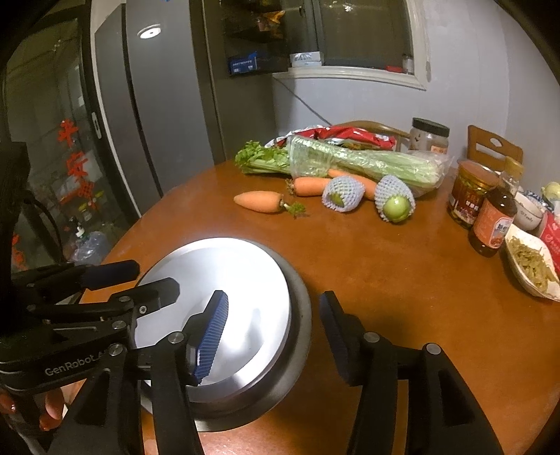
**Question:** Is point (375, 216) further away from the camera than point (271, 74)?
A. No
B. Yes
**Answer:** A

**Question:** Is point (339, 410) farther from the camera than point (136, 184), or is it the other way around?
A. point (136, 184)
B. point (339, 410)
**Answer:** A

**Question:** Is point (216, 97) located more distant from the camera compared to point (345, 67)?
A. No
B. Yes
**Answer:** A

**Question:** depth from camera for point (154, 198)
A. 0.793 metres
B. 1.208 metres
C. 1.841 metres
**Answer:** B

**Question:** Determine the distance from point (271, 74) to point (339, 410).
A. 3.085 metres
B. 13.354 metres
C. 6.419 metres
D. 1.483 metres
**Answer:** D

**Question:** Taking depth into account, what's the distance between point (375, 216) and point (216, 97)?
A. 0.499 metres
B. 0.796 metres
**Answer:** B

